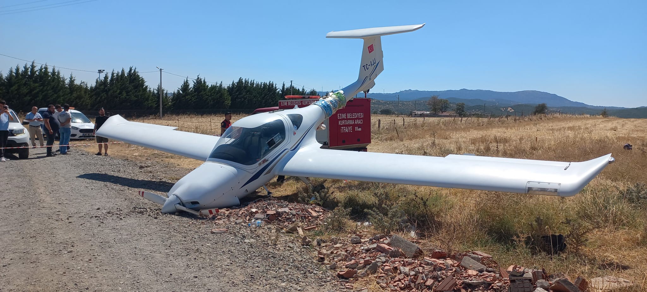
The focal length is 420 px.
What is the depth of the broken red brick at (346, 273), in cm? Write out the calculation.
Edge pixels: (337, 273), (356, 273)
Physical size ≈ 24.2 cm
Apparent size = 356 - 337 = 19 px
Depth = focal length × physical size / apparent size = 420 × 24.2 / 19 = 534.9 cm
